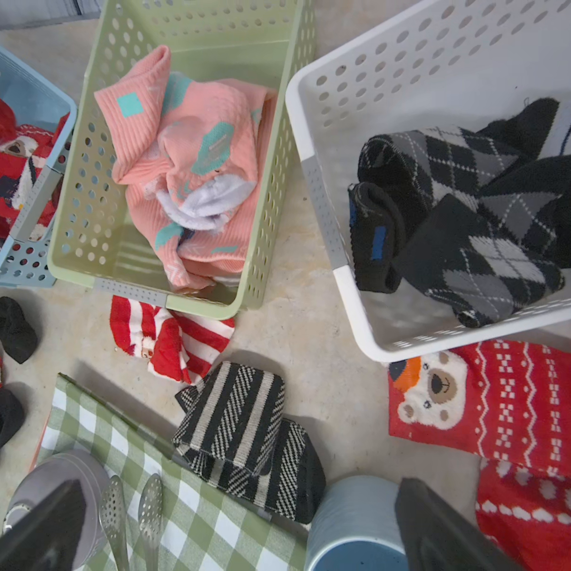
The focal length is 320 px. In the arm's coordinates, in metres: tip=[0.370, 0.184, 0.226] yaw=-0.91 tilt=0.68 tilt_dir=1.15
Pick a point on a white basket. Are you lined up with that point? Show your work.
White basket: pixel (453, 64)
Where the gripper would land if lowered vertically: (325, 393)
Offset right in the picture ≈ 0.111 m
Offset up in the picture ≈ 0.258 m
Picture right, in the arm's axes = (cos(yaw), sin(yaw)) = (cos(-0.91), sin(-0.91)) = (0.614, -0.790)
Picture up, in the arm's axes = (-sin(yaw), cos(yaw)) = (0.790, 0.614)
Move = offset right × picture right + offset up × picture up = 0.111 × (0.614, -0.790) + 0.258 × (0.790, 0.614) = (0.272, 0.071) m
New position = tip + move = (0.370, 0.184) + (0.272, 0.071) = (0.642, 0.255) m
Length of the move = √(0.272² + 0.071²) = 0.281 m
Lined up (within 0.02 m)? 0.281 ≥ 0.02, so no
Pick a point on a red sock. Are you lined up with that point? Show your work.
Red sock: pixel (551, 520)
Where the gripper would land if lowered vertically: (325, 393)
Offset right in the picture ≈ 0.149 m
Offset up in the picture ≈ -0.067 m
Picture right, in the arm's axes = (cos(yaw), sin(yaw)) = (cos(-0.91), sin(-0.91)) = (0.614, -0.790)
Picture up, in the arm's axes = (-sin(yaw), cos(yaw)) = (0.790, 0.614)
Move = offset right × picture right + offset up × picture up = 0.149 × (0.614, -0.790) + (-0.067) × (0.790, 0.614) = (0.039, -0.159) m
New position = tip + move = (0.370, 0.184) + (0.039, -0.159) = (0.409, 0.025) m
Length of the move = √(0.039² + (-0.159)²) = 0.164 m
Lined up (within 0.02 m)? 0.164 ≥ 0.02, so no
